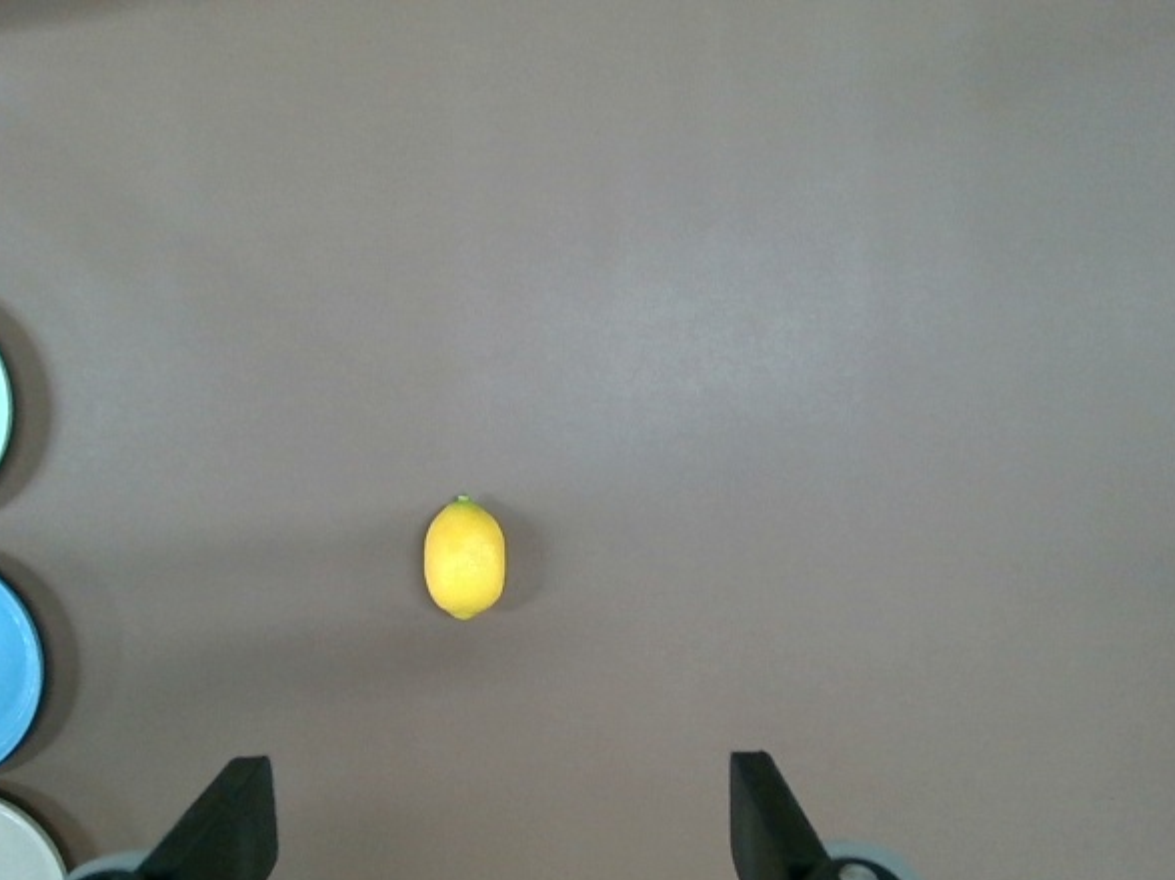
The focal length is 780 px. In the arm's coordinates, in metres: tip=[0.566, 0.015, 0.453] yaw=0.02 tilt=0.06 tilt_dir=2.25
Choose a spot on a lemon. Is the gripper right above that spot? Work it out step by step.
Lemon: at (465, 561)
Where the gripper would land: (557, 518)
Error right in the image ≈ -0.064 m
Error up in the image ≈ -0.023 m
Image right, in the arm's axes = (cos(yaw), sin(yaw)) = (cos(0.02), sin(0.02)) = (1.000, 0.020)
Image up, in the arm's axes = (-sin(yaw), cos(yaw)) = (-0.020, 1.000)
Move = error right × image right + error up × image up = -0.064 × (1.000, 0.020) + (-0.023) × (-0.020, 1.000) = (-0.064, -0.024) m
Target = tip + move = (0.566, 0.015) + (-0.064, -0.024) = (0.502, -0.009) m
Distance to move = √((-0.064)² + (-0.024)²) = 0.068 m
Lined up (within 0.02 m)? 0.068 ≥ 0.02, so no
